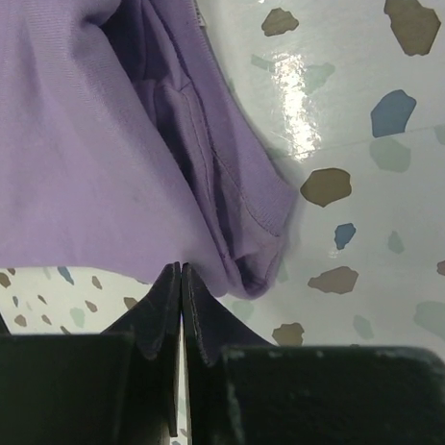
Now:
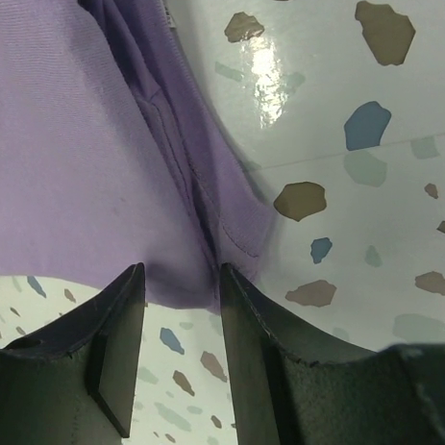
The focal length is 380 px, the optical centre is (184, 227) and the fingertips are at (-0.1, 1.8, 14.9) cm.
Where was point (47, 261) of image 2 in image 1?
[80, 251]
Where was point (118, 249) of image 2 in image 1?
[141, 235]
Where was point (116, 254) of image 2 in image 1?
[140, 240]
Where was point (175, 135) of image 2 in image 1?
[201, 124]
